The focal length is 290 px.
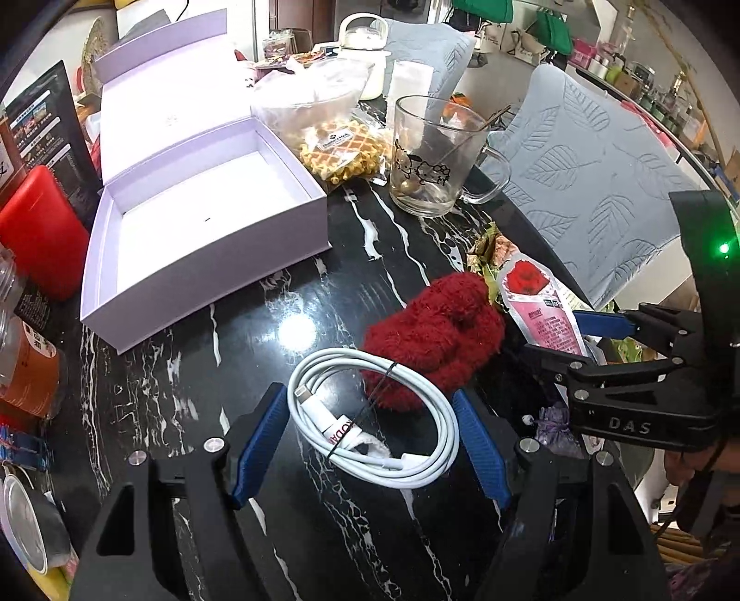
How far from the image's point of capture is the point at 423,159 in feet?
0.696

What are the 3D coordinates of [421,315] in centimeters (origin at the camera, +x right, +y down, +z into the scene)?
(3.1, 0.2, 16.3)

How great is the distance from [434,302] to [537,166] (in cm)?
49.3

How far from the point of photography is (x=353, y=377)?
19.2cm

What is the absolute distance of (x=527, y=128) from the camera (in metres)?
0.428

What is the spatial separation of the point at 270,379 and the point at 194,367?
6.3 centimetres

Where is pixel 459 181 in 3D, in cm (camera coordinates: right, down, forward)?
(8.6, -12.4, 23.9)

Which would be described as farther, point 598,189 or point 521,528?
point 598,189

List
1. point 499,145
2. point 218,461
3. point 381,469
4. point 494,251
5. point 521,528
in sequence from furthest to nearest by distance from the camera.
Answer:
point 499,145
point 494,251
point 381,469
point 218,461
point 521,528

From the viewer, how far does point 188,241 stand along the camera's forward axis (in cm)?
23.7

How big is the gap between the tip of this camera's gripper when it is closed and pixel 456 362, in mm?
54

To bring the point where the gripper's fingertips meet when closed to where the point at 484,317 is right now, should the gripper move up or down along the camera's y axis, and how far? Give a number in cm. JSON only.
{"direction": "up", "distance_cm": 3.2}

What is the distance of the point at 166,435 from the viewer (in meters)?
0.154

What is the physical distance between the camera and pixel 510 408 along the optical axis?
18.7 cm

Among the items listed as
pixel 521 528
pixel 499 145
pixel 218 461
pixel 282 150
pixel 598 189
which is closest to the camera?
pixel 521 528

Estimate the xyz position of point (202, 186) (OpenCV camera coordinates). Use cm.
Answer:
(-20.3, -15.5, 28.0)

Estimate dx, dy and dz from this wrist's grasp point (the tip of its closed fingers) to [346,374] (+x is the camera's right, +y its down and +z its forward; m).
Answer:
(-0.015, 0.008, 0.062)

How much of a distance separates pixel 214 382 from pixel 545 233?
1.839ft

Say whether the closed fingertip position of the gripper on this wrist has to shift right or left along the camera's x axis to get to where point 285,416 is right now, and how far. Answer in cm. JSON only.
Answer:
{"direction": "left", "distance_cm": 3.3}

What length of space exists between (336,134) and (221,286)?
0.674 feet

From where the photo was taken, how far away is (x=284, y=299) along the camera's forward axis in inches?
8.57

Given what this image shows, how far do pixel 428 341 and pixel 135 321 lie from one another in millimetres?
216

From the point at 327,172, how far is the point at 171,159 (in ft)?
0.688

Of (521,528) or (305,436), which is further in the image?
(305,436)

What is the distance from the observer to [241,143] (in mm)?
299

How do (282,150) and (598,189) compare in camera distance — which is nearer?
(282,150)

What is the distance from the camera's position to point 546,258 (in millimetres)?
274
